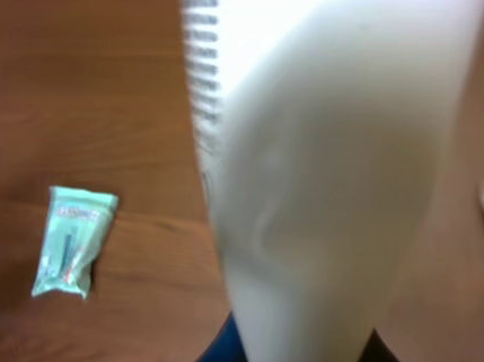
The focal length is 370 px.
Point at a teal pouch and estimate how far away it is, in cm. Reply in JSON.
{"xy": [81, 209], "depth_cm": 44.0}
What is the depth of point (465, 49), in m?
0.444
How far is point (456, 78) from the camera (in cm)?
43.6
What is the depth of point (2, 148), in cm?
49.7
